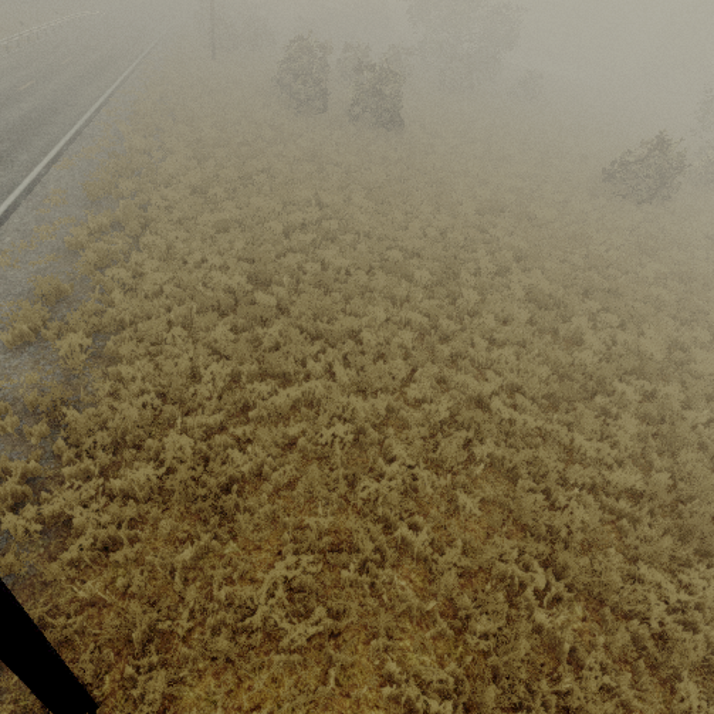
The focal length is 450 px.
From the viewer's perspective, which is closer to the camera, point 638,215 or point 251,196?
point 251,196

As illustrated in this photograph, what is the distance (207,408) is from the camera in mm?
7900

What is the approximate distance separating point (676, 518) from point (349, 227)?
10.8 metres

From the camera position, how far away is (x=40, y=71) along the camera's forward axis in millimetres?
24258

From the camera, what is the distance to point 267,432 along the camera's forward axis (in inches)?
301

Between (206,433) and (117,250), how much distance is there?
6567 millimetres

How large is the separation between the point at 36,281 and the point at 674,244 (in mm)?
20706

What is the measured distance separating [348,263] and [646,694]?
33.7ft

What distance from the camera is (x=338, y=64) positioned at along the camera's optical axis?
3229cm

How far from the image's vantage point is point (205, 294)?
1099cm

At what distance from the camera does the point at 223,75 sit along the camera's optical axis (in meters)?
29.2

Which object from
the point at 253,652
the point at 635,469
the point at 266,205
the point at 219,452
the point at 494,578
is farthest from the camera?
the point at 266,205

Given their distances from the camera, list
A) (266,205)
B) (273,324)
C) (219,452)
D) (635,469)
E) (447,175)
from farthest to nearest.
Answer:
(447,175), (266,205), (273,324), (635,469), (219,452)

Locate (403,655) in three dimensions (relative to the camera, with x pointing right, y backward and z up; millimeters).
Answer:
(577, -5853, -3784)

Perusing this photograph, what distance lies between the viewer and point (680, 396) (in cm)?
998

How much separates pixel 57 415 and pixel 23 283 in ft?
17.0

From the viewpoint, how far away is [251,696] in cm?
527

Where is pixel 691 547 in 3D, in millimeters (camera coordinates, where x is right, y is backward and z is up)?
(5218, -7409, -2971)

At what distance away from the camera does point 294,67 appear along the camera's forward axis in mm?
25846

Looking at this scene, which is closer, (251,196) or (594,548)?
(594,548)

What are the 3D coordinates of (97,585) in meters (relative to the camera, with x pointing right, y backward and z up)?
(-3.42, -5.83, -2.99)

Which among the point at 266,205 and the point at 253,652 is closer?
the point at 253,652
